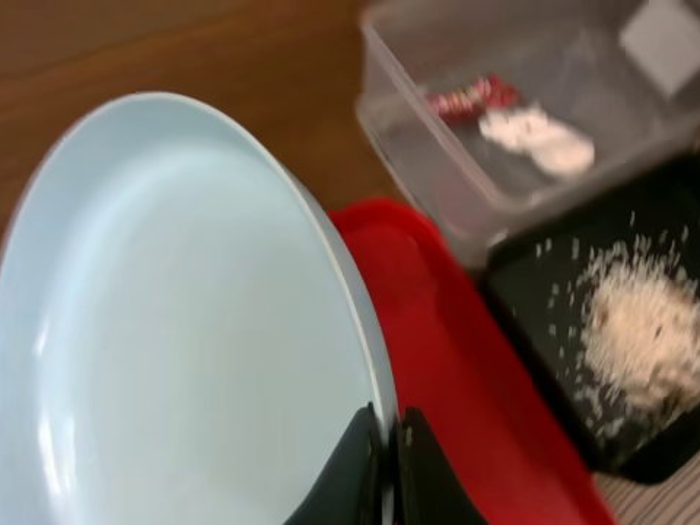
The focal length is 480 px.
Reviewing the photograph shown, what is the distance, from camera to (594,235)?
391 mm

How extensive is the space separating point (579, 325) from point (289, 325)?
0.297 metres

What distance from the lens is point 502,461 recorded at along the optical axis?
1.016ft

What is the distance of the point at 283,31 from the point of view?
45.3 cm

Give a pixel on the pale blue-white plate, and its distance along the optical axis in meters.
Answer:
(175,321), 0.165 meters

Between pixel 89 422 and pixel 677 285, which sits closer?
pixel 89 422

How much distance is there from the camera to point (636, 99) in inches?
17.97

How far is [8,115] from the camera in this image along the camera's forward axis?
38.5cm

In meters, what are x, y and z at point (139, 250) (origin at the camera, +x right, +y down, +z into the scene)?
(-0.074, -0.004, 0.174)

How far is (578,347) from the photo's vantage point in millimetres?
348

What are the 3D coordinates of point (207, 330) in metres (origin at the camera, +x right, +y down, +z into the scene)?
(-0.045, 0.022, 0.156)

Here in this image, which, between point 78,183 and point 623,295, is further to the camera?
point 623,295

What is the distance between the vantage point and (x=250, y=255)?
143 mm

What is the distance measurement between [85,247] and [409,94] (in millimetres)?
208

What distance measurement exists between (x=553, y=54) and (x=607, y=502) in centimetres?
41.4

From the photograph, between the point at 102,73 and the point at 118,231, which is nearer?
the point at 118,231

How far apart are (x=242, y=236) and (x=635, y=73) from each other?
0.491 m

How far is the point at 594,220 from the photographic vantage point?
398 millimetres
